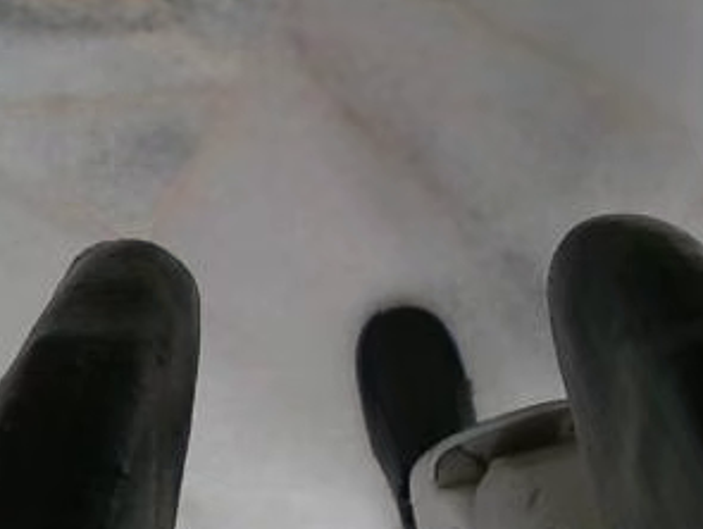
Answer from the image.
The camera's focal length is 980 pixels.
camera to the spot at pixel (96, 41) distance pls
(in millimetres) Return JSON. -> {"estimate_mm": 650}
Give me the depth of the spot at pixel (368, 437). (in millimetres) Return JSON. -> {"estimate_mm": 652}
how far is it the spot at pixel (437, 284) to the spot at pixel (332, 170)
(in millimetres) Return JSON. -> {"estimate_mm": 104}
